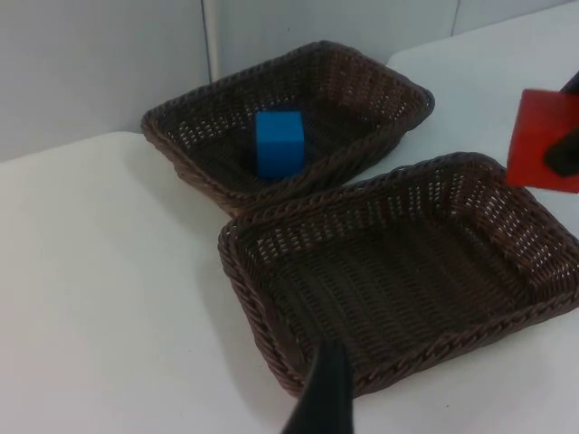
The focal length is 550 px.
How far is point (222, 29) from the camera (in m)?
0.663
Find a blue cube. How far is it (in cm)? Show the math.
Pixel: (278, 128)
Endpoints: (256, 145), (303, 145)
Apparent size = 303 − 256 = 47 px
Actual size ≈ 4.8 cm
Distance = focal length × actual size ÷ apparent size = 550 × 4.8 ÷ 47 = 56.2 cm
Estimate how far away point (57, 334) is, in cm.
48.5
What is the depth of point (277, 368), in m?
0.398
